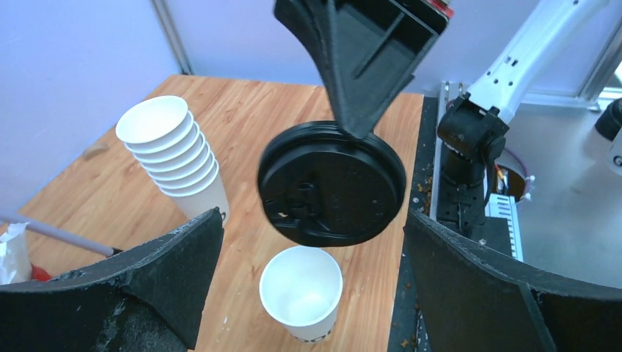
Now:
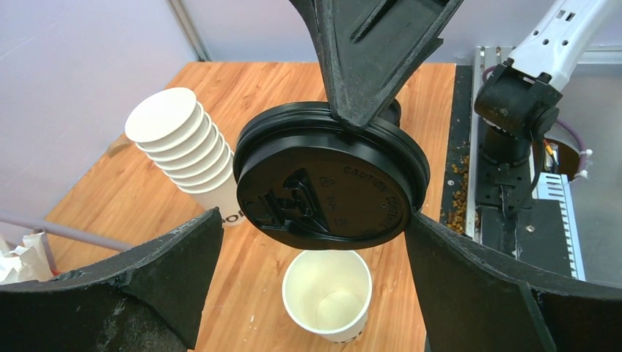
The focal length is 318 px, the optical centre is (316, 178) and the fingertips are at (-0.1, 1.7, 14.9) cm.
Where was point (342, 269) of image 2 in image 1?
[315, 273]
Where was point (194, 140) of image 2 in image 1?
[182, 145]
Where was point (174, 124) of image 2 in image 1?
[165, 129]
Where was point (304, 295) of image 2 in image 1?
[279, 295]
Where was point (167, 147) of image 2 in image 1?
[156, 150]
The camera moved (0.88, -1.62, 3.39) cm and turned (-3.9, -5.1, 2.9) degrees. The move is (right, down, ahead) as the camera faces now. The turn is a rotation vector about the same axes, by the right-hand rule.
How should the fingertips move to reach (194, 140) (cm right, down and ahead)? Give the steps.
In image 1: (182, 145)
Lens distortion: small
Without the rotation = (182, 145) rotated by (3.9, 5.1, -2.9) degrees = (211, 130)
Parallax in x = 211 - 194 = 17 px
Pixels from centre = 211 - 316 = -105 px
Depth = (focal length · move right - pixels from centre · move ahead) / parallax = (318 · 0.88 - (-105) · 3.39) / 17 = (279.84 - (-355.95)) / 17 = 635.79 / 17 = 37.4 cm
Right of the camera = (x - centre x) · depth / focal length = (194 - 316) · 37.4 / 318 = -14.3 cm
Down from the camera = (y - centre y) · depth / focal length = (140 - 178) · 37.4 / 318 = -4.5 cm
Offset = (right, down, depth) - fingertips = (-14.3, -4.5, 37.4) - (-0.1, 1.7, 14.9) = (-14.2, -6.2, 22.5) cm
Would the fingertips close on that exact spot? no
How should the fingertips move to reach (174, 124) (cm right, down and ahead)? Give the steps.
In image 1: (165, 129)
Lens distortion: small
Without the rotation = (165, 129) rotated by (3.9, 5.1, -2.9) degrees = (194, 116)
Parallax in x = 194 - 174 = 20 px
Pixels from centre = 194 - 316 = -122 px
Depth = (focal length · move right - pixels from centre · move ahead) / parallax = (318 · 0.88 - (-122) · 3.39) / 20 = (279.84 - (-413.58)) / 20 = 693.42 / 20 = 34.7 cm
Right of the camera ≈ -15.6 cm
Down from the camera ≈ -6.0 cm
Offset = (right, down, depth) - fingertips = (-15.6, -6.0, 34.7) - (-0.1, 1.7, 14.9) = (-15.5, -7.7, 19.8) cm
Would the fingertips close on that exact spot? no
